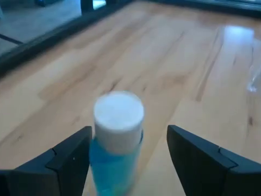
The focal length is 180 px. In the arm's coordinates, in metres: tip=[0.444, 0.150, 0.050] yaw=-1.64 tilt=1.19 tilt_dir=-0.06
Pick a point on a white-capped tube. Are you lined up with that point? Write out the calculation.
White-capped tube: pixel (117, 138)
Spot straight below the gripper: (129, 172)
Error right in the picture ≈ -0.008 m
Error up in the picture ≈ -0.026 m, ignoring height (the point only appears above the landing spot because of the viewpoint)
Picture right, in the arm's axes = (cos(yaw), sin(yaw)) = (cos(-1.64), sin(-1.64)) = (-0.069, -0.998)
Picture up, in the arm's axes = (-sin(yaw), cos(yaw)) = (0.998, -0.069)
Move = error right * picture right + error up * picture up = -0.008 * (-0.069, -0.998) + (-0.026) * (0.998, -0.069) = (-0.025, 0.010) m
Target = tip + move = (0.444, 0.150) + (-0.025, 0.010) = (0.419, 0.160) m
Length of the move = sqrt((-0.025)^2 + 0.010^2) = 0.027 m
Lined up (within 0.02 m)? 0.027 >= 0.02, so no
